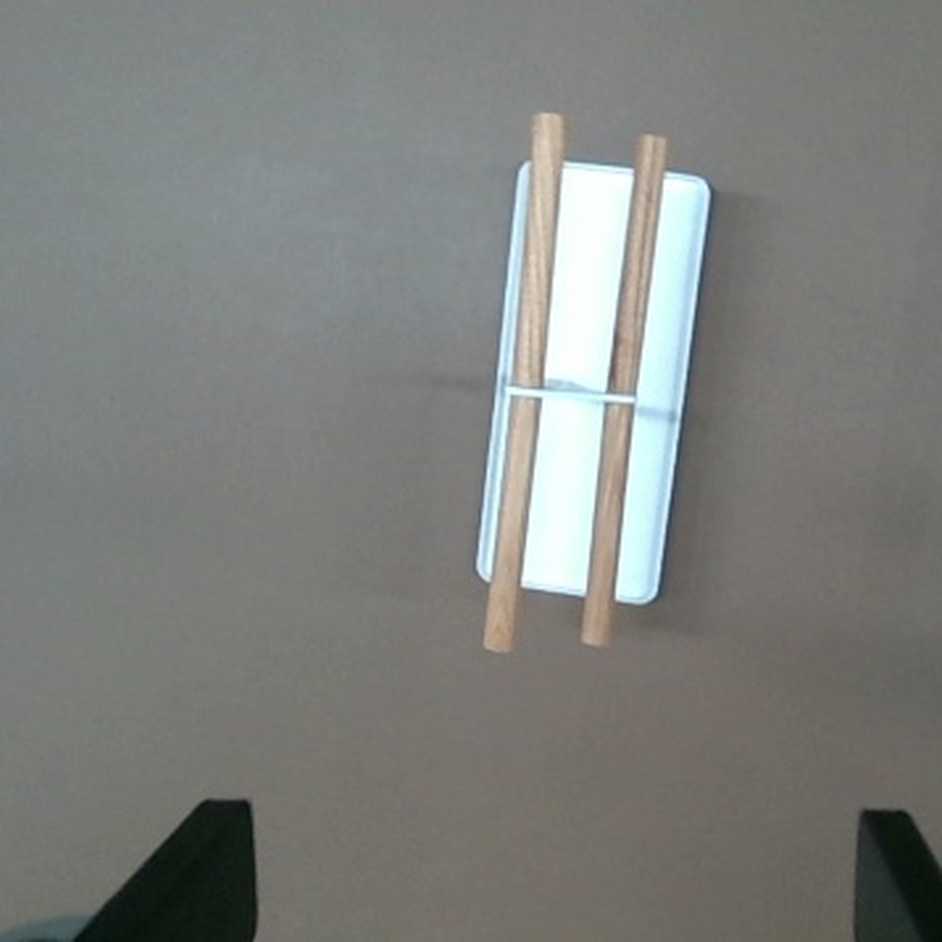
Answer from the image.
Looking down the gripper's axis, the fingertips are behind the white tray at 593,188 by 39 centimetres.
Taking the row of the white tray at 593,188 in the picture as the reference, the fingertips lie below it.
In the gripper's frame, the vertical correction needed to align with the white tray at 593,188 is 18 centimetres up.
